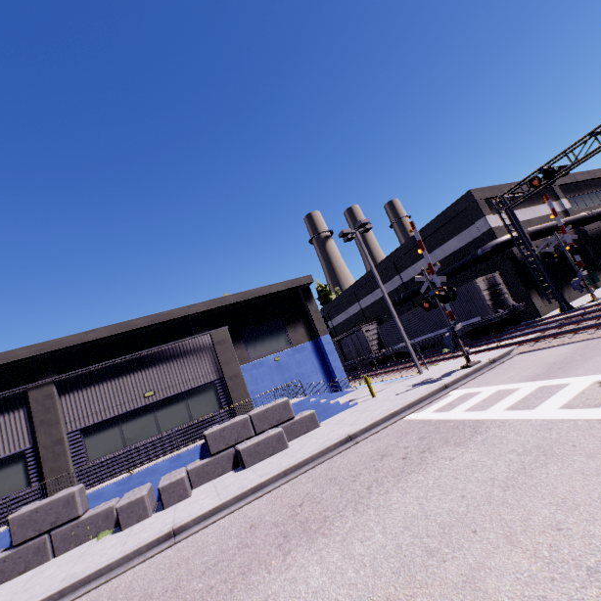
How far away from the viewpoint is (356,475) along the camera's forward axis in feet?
26.2

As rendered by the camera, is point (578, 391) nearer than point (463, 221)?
Yes

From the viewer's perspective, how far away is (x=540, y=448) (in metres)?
5.79

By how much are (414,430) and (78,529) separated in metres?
11.9

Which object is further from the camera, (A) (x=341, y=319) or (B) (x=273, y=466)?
(A) (x=341, y=319)

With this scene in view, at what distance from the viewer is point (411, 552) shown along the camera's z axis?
4.43m

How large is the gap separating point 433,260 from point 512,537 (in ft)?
93.1

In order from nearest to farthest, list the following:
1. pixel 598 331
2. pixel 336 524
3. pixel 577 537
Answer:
1. pixel 577 537
2. pixel 336 524
3. pixel 598 331

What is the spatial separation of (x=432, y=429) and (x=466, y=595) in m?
6.11

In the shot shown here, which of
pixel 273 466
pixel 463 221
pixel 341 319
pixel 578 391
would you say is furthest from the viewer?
pixel 341 319

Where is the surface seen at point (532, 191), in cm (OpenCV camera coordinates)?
(1462, -682, 1974)

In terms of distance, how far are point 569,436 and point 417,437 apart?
3838 mm

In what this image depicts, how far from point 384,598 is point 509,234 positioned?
2373 cm

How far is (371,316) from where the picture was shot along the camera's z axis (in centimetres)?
4035

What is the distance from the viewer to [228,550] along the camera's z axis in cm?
667

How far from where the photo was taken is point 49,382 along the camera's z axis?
13923 mm

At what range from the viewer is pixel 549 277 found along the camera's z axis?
66.8 feet

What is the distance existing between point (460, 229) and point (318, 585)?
2754cm

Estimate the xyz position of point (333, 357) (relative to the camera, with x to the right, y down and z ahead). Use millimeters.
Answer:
(2900, 5129, 27620)

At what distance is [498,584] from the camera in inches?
134

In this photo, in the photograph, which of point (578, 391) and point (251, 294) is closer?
point (578, 391)

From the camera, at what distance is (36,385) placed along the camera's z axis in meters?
13.7

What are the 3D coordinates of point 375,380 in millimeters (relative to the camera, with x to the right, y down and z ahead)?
(6165, 6629, 25685)
